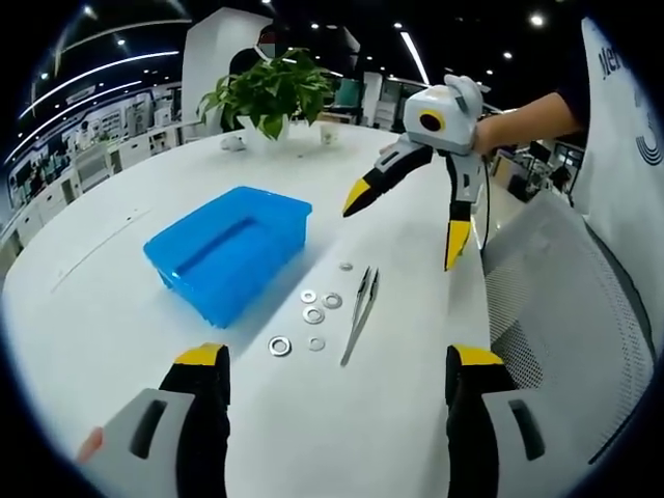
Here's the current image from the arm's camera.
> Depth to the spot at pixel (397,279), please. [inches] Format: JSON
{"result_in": 9.6}
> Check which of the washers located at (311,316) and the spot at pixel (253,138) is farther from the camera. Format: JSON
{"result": "spot at pixel (253,138)"}
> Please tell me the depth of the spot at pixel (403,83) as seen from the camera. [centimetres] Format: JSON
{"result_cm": 450.8}
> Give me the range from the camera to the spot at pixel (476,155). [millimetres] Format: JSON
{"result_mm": 190}
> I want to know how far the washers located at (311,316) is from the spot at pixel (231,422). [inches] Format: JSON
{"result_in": 4.7}
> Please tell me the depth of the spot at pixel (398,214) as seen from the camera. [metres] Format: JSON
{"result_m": 0.377}
